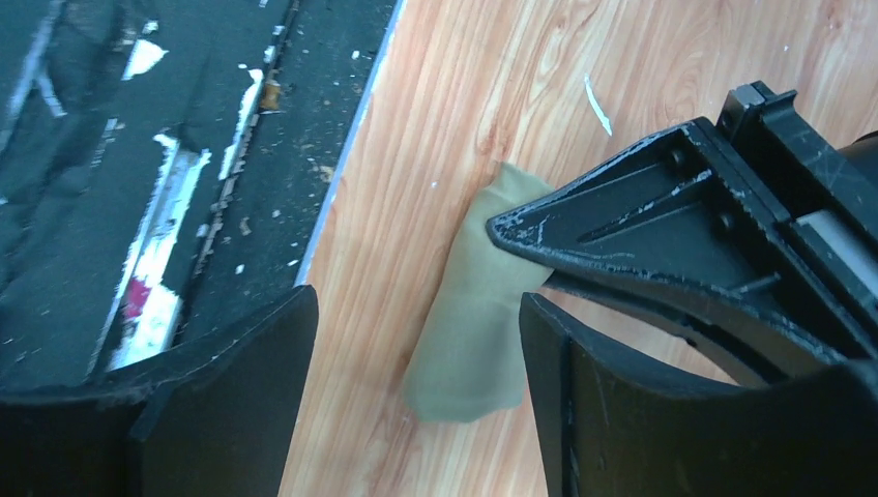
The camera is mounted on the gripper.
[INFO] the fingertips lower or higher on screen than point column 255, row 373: higher
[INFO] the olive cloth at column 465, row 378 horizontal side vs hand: right
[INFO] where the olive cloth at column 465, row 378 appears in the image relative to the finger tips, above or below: below
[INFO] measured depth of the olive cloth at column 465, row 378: 18.6 centimetres
